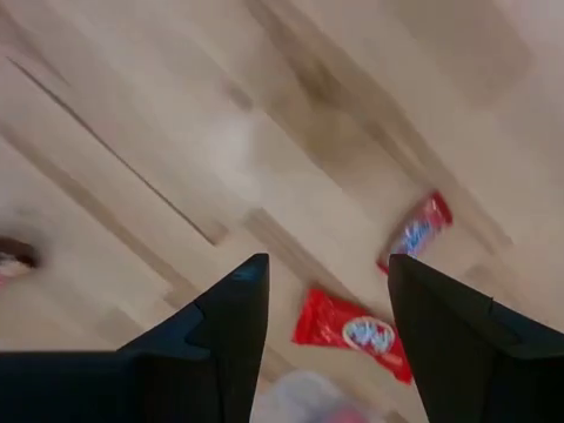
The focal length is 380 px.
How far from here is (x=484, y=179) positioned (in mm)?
224

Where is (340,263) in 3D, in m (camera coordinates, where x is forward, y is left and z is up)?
(0.251, -0.039, -0.035)

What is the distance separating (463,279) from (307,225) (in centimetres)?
11.0

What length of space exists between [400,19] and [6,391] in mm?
227

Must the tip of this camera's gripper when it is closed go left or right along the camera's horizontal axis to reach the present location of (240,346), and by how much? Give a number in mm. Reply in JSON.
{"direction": "left", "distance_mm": 24}

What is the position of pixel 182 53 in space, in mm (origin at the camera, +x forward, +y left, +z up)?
(223, 57, 91)

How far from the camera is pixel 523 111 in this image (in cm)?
21.1

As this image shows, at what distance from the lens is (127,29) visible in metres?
0.222

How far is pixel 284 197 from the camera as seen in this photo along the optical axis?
0.241m

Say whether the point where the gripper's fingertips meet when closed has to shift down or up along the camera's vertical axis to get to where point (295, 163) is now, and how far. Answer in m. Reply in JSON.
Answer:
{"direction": "up", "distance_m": 0.048}

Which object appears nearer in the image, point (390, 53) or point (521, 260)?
point (390, 53)

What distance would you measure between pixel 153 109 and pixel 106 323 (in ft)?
0.526

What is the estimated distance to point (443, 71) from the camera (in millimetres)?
210

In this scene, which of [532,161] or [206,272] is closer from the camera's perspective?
[532,161]

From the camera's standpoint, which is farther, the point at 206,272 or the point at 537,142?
the point at 206,272

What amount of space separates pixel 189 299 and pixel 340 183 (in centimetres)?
13.3

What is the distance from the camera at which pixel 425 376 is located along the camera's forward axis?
8.4 cm

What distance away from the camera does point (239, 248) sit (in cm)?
25.5

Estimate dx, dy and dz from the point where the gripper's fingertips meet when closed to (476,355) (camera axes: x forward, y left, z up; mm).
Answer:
(-44, -17, -6)

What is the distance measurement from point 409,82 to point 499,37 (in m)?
0.053

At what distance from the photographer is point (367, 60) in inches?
8.37

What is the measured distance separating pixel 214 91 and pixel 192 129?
2.7 cm

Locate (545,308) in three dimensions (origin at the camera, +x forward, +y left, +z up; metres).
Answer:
(0.244, -0.178, -0.065)

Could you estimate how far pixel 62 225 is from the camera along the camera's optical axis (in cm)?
26.4

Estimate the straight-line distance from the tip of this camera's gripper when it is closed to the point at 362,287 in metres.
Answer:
0.154
